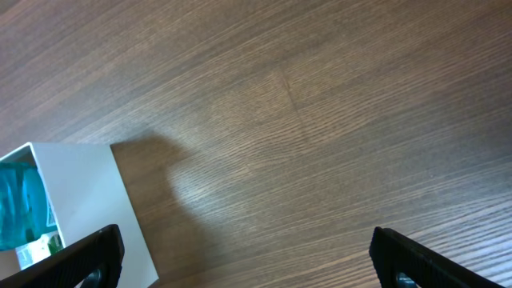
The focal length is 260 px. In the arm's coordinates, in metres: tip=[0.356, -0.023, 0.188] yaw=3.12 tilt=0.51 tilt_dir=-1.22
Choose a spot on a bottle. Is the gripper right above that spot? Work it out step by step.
Bottle: at (27, 221)
Going straight down, the gripper lands at: (290, 182)
Error right in the image: about -0.225 m
Error up in the image: about -0.029 m
Image right, in the arm's axes = (cos(yaw), sin(yaw)) = (cos(3.12), sin(3.12)) = (-1.000, 0.022)
Image up, in the arm's axes = (-sin(yaw), cos(yaw)) = (-0.022, -1.000)
Move = error right * image right + error up * image up = -0.225 * (-1.000, 0.022) + (-0.029) * (-0.022, -1.000) = (0.226, 0.024) m
New position = tip + move = (0.356, -0.023) + (0.226, 0.024) = (0.582, 0.001) m
Distance to move = sqrt(0.226^2 + 0.024^2) = 0.227 m
Lined up (within 0.02 m)? 0.227 >= 0.02, so no
